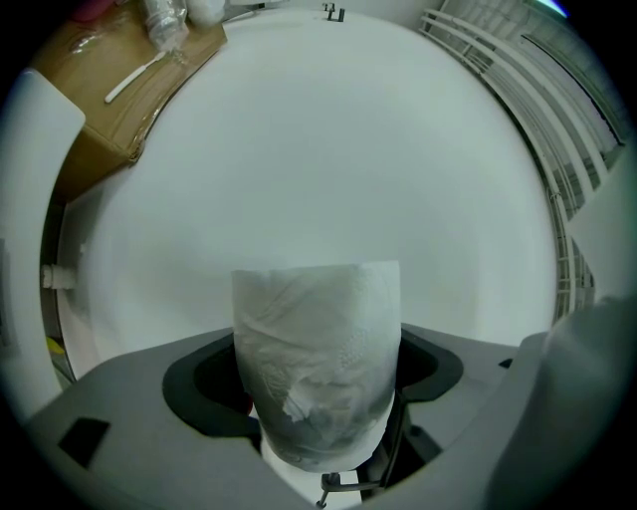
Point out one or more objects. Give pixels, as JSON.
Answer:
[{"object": "new toilet paper roll", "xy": [316, 343]}]

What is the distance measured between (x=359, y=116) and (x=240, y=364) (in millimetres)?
291

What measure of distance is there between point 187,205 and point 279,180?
4.29 inches

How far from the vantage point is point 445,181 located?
6.64 inches

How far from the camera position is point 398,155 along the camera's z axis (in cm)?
16.4

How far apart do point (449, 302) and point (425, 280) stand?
5.5cm

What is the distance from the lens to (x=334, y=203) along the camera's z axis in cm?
14.9

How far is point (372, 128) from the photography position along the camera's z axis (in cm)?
16.6

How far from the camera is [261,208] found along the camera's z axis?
141mm

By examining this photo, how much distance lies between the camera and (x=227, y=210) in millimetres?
138

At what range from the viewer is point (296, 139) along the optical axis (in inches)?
6.01

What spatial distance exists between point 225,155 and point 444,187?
0.953 feet

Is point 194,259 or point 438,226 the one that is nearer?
point 194,259

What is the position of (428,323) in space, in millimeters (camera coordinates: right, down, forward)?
(132, 84, 148)

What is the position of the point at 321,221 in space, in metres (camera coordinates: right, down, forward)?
(0.003, -0.032, 0.146)

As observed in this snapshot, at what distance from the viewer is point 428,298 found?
150 millimetres
